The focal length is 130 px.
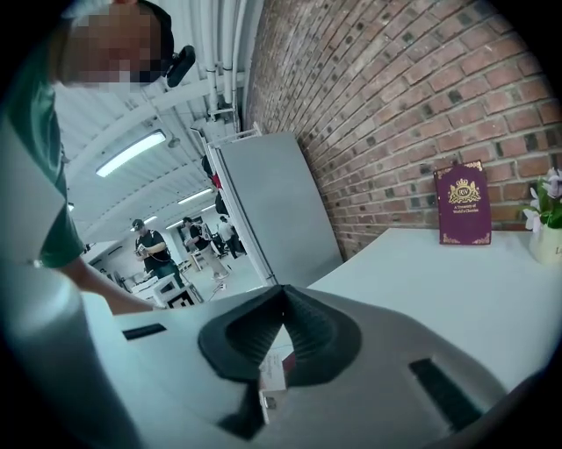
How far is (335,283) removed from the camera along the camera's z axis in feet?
1.293

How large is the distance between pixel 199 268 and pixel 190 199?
2327 millimetres

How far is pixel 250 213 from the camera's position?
2.366 feet

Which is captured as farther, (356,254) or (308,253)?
(308,253)

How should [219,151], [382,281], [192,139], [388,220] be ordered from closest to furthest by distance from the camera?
[382,281]
[388,220]
[219,151]
[192,139]

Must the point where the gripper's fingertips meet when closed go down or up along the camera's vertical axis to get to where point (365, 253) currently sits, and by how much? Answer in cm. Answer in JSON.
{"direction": "down", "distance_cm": 8.2}

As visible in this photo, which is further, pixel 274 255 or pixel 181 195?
pixel 181 195

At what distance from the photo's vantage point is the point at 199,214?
406.7 cm

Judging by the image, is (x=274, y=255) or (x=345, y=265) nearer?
(x=345, y=265)

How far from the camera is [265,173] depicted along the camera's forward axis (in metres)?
0.753

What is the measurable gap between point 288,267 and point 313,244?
0.728ft

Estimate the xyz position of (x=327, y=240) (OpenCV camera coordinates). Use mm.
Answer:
(298, 148, 864)

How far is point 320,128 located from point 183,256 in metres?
5.011

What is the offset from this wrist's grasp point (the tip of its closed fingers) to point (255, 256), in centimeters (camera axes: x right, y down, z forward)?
(-14.7, 16.1, 61.8)

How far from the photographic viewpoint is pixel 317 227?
2.768 ft

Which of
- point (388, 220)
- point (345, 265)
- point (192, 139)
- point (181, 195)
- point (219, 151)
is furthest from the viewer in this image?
point (181, 195)

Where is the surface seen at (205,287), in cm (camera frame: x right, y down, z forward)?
(-186.5, 165.7, 272.4)

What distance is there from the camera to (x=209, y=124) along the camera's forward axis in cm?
157.3

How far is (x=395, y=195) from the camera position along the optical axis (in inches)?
17.97

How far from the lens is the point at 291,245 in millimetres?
787

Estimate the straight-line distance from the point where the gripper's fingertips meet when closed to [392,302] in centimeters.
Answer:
32.2

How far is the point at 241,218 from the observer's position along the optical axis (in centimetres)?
70.6

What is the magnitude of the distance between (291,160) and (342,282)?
735mm

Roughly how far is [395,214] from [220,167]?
2.988 ft

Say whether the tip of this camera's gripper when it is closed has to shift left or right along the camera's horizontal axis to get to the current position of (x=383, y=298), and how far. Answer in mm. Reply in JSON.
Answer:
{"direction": "right", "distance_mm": 255}

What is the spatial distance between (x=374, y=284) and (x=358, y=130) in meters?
0.613

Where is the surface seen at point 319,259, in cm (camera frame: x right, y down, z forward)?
(24.0, 26.8, 84.1)
